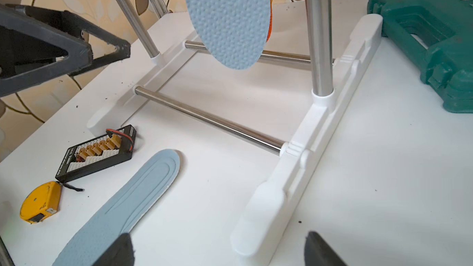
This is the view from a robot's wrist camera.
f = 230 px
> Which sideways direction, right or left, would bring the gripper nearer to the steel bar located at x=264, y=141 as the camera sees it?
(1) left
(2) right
(2)
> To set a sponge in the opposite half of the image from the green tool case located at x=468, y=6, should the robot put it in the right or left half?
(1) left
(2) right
(1)
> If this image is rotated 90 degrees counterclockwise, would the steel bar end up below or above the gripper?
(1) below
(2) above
(2)
